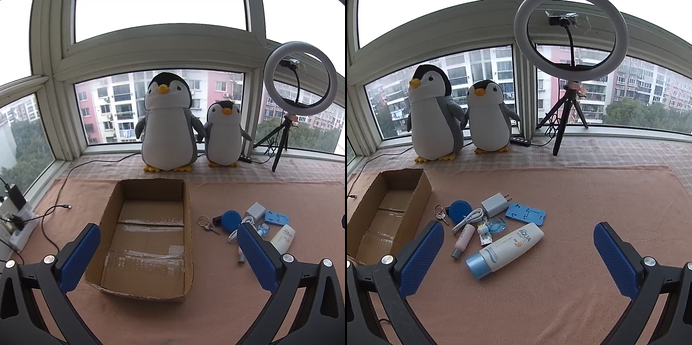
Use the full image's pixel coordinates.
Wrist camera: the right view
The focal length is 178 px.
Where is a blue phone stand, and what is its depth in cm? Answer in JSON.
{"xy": [524, 214], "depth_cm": 35.0}
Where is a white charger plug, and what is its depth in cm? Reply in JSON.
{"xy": [493, 202], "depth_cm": 35.7}
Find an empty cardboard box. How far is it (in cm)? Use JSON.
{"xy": [385, 216], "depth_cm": 34.8}
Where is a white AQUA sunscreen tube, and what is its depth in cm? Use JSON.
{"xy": [505, 250], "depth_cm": 26.9}
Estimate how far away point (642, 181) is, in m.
0.40
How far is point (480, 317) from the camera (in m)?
0.20
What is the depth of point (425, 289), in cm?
22.7
